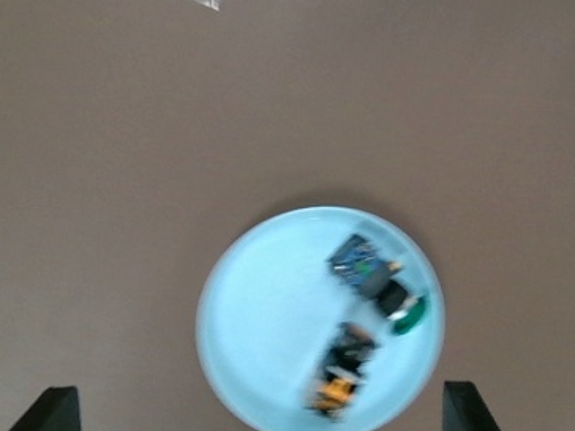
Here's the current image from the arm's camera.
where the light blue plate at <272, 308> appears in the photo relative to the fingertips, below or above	above
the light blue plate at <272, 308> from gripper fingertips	312 mm
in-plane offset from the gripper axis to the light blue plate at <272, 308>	left 15 mm, down 76 mm
